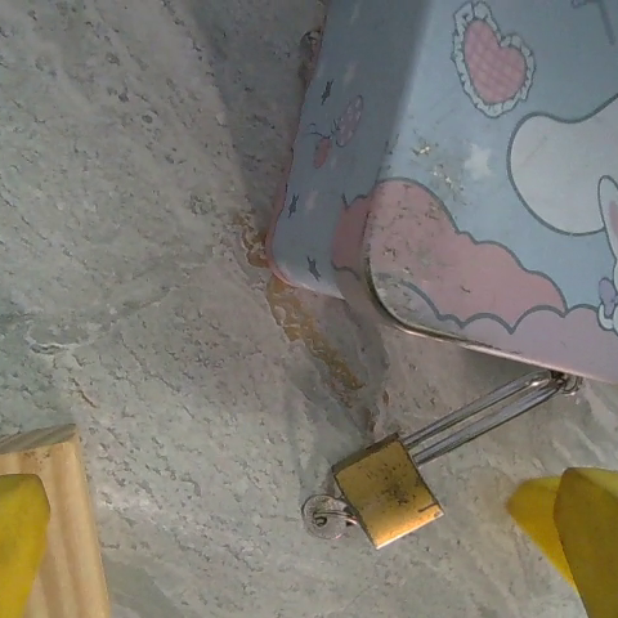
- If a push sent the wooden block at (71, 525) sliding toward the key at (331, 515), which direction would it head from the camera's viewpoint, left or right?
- right
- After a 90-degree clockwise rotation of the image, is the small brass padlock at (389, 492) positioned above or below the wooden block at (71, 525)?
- below
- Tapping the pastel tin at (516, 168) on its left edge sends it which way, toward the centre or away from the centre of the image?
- away from the centre
